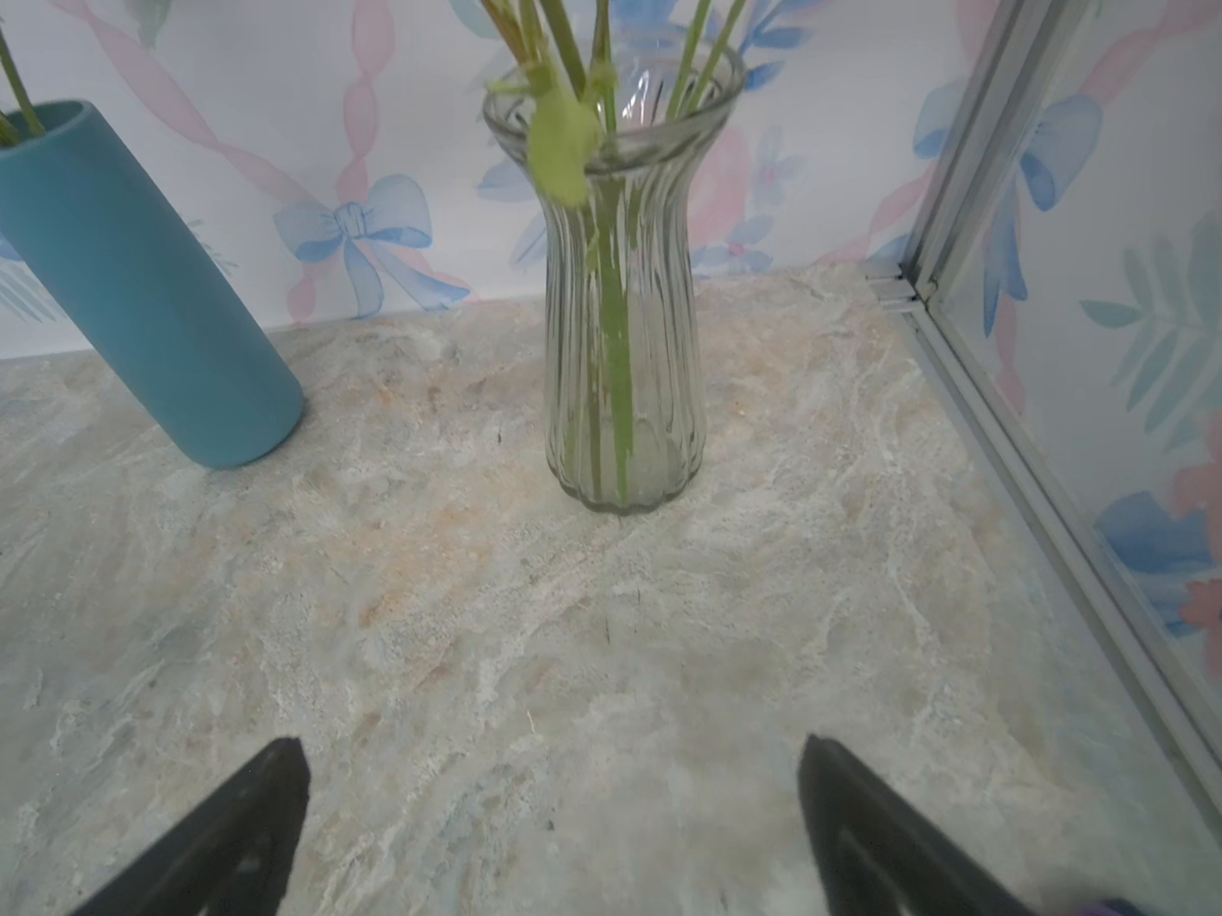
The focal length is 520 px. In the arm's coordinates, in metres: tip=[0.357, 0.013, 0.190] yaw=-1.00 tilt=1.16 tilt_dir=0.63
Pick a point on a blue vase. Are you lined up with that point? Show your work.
Blue vase: at (65, 189)
Where the gripper would land, going straight down: (603, 862)
Error right in the picture ≈ -0.247 m
Error up in the picture ≈ 0.257 m
Picture right, in the arm's axes = (cos(yaw), sin(yaw)) = (cos(-1.00), sin(-1.00)) = (0.540, -0.841)
Picture up, in the arm's axes = (-sin(yaw), cos(yaw)) = (0.841, 0.540)
Move = error right · picture right + error up · picture up = -0.247 · (0.540, -0.841) + 0.257 · (0.841, 0.540) = (0.083, 0.347) m
Goal = tip + move = (0.357, 0.013) + (0.083, 0.347) = (0.440, 0.360) m
Distance to move = √(0.083² + 0.347²) = 0.357 m
Lined up (within 0.02 m)? 0.357 ≥ 0.02, so no
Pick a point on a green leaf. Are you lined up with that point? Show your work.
Green leaf: at (1110, 314)
Where the gripper would land, going straight down: (603, 862)
Error right in the picture ≈ 0.331 m
Error up in the picture ≈ 0.247 m
Picture right, in the arm's axes = (cos(yaw), sin(yaw)) = (cos(-1.00), sin(-1.00)) = (0.540, -0.841)
Picture up, in the arm's axes = (-sin(yaw), cos(yaw)) = (0.841, 0.540)
Move = error right · picture right + error up · picture up = 0.331 · (0.540, -0.841) + 0.247 · (0.841, 0.540) = (0.386, -0.145) m
Goal = tip + move = (0.357, 0.013) + (0.386, -0.145) = (0.743, -0.132) m
Distance to move = √(0.386² + (-0.145)²) = 0.412 m
Lined up (within 0.02 m)? 0.412 ≥ 0.02, so no
